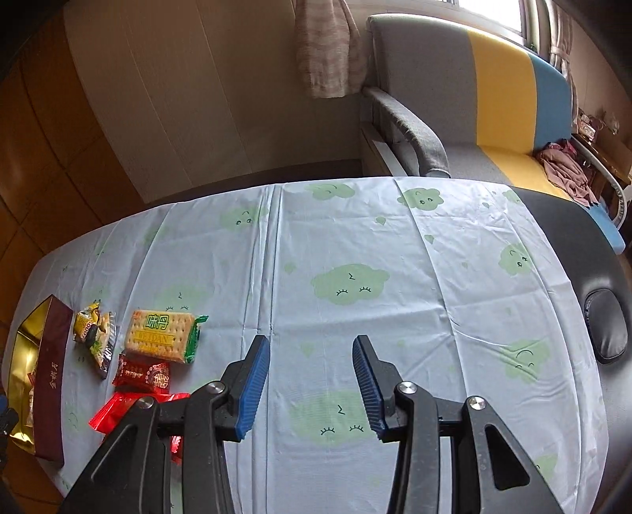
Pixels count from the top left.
Of point [389, 156] and point [363, 412], the one with the larger depth is point [389, 156].
Of point [229, 443] and point [493, 212], the one with the larger depth is point [493, 212].
Of point [482, 425] and point [343, 297], the one with the larger depth is point [343, 297].
Point [160, 367] has a depth from the camera of 186 mm.
